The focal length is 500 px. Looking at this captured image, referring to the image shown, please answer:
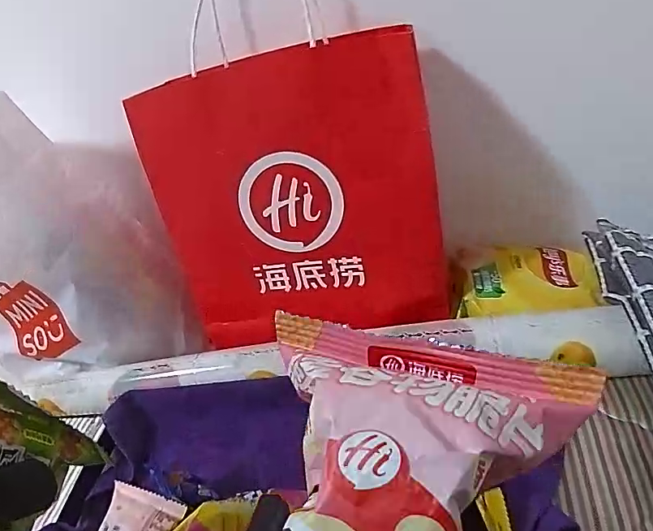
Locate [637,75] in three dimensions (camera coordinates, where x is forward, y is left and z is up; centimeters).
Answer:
(38.2, -28.1, 19.8)

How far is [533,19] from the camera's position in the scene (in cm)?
38.1

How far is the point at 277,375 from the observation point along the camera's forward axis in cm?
38.7

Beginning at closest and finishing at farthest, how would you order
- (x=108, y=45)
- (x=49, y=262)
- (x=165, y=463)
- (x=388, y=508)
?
(x=388, y=508) → (x=165, y=463) → (x=49, y=262) → (x=108, y=45)

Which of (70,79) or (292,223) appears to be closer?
(292,223)

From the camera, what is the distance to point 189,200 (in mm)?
400

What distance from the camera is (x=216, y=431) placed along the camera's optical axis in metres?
0.387

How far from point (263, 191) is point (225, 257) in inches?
2.83

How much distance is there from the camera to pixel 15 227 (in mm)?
376

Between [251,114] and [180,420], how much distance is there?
0.833 ft

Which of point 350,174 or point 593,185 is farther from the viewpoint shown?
point 593,185

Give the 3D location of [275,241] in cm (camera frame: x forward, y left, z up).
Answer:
(40.6, 4.1, 2.0)

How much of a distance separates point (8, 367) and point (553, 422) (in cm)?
56.3

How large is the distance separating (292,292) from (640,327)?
289 mm

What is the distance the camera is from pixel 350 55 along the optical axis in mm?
319

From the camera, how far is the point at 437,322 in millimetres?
389

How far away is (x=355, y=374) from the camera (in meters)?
0.102

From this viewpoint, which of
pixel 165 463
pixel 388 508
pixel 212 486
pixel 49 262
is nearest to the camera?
pixel 388 508

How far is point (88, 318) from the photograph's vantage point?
0.427 metres

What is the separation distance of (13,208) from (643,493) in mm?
531

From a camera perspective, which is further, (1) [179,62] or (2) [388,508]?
(1) [179,62]

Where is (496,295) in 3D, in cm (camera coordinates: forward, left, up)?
(41.4, -14.6, -2.2)

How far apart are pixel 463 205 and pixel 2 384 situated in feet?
1.399
